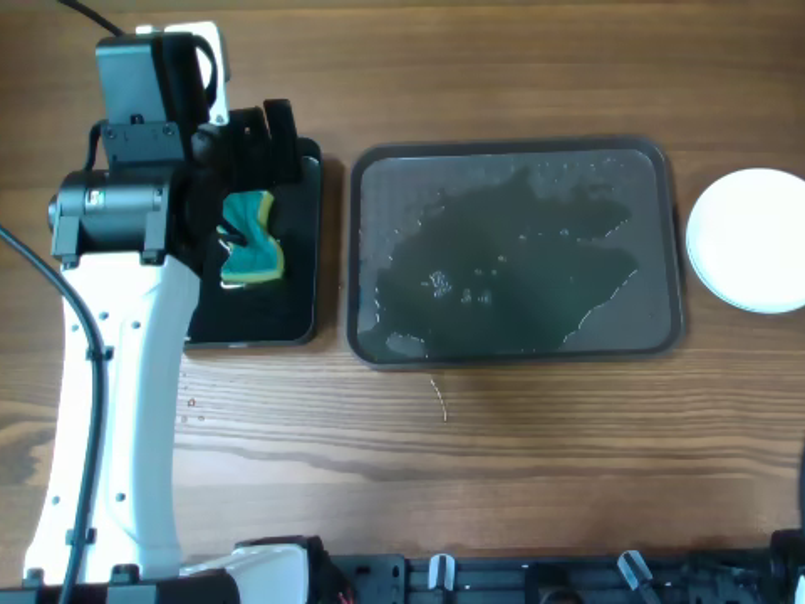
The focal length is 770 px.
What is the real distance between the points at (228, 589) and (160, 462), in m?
0.096
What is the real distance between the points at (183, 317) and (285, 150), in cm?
22.5
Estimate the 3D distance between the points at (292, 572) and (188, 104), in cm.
39.2
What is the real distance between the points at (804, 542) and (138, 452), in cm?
56.7
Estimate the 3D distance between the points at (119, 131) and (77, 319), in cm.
13.1
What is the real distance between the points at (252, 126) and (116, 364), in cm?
26.1
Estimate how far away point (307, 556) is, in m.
0.684
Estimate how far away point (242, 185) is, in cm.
62.8
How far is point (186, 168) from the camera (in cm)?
47.3
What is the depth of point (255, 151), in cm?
61.9
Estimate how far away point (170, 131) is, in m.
0.484
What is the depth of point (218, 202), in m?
0.504
